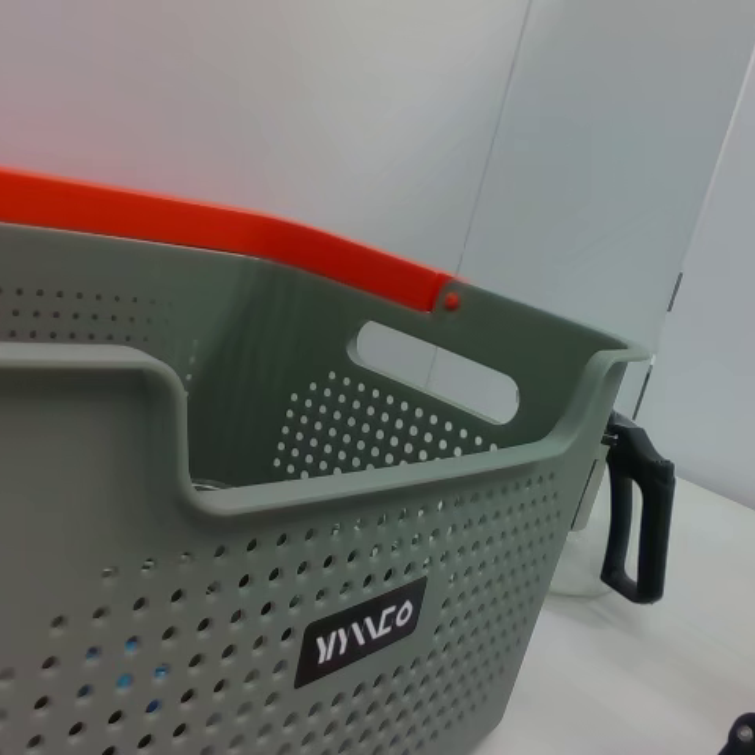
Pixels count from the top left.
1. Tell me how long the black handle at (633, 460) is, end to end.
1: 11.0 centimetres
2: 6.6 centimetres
1: 11.0 centimetres
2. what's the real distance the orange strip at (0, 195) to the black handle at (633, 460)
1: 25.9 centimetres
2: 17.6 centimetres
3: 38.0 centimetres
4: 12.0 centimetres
3: 38.0 centimetres
